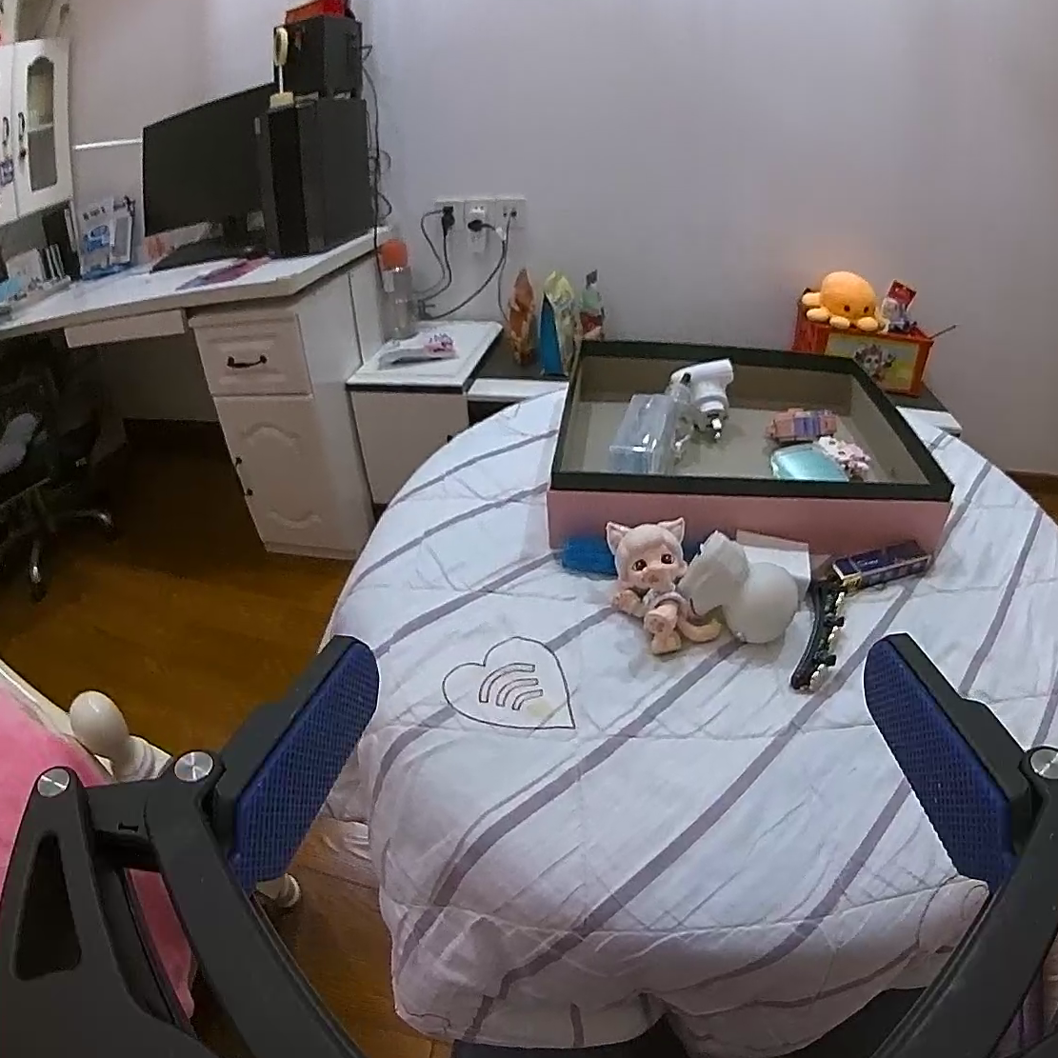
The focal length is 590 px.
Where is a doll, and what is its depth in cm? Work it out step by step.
Position in the image: (648, 554)
Opposite edges: (634, 527), (678, 648)
Apparent size = √((678 − 634)² + (648 − 527)²) = 129 px
Physical size ≈ 7.3 cm
Distance = focal length × physical size ÷ apparent size = 590 × 7.3 ÷ 129 = 33.4 cm
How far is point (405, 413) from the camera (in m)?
1.289
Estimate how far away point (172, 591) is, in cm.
120.4
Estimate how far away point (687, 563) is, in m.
0.368
